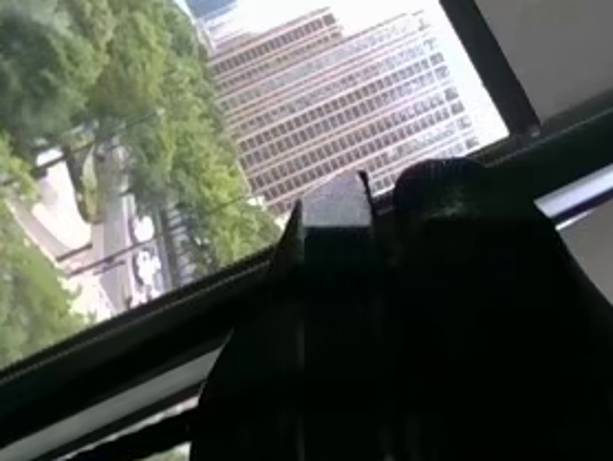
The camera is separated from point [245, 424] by 64 mm.
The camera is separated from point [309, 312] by 68 mm.
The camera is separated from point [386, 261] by 76 mm.
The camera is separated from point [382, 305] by 70 mm.
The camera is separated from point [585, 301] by 73 mm.
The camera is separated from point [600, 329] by 70 mm.
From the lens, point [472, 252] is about 74 mm away.
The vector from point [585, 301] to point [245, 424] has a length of 30 mm.
